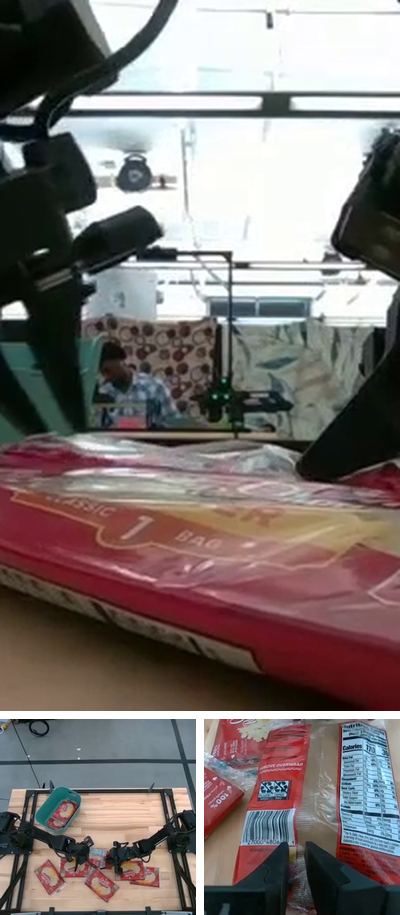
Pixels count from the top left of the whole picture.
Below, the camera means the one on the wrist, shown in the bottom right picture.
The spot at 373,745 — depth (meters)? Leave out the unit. 0.144
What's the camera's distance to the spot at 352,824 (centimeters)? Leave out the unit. 11.2
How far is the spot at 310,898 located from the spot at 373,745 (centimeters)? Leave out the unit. 12.2
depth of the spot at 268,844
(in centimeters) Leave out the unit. 10.9
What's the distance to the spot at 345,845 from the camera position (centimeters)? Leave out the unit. 10.6
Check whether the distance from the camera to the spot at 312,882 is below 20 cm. yes
